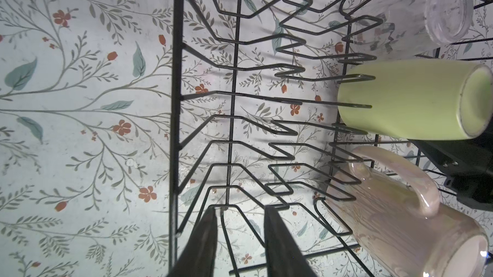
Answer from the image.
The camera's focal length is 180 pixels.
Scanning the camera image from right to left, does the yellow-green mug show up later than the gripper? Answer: No.
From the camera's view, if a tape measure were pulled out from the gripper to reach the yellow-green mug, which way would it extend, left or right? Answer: Right.
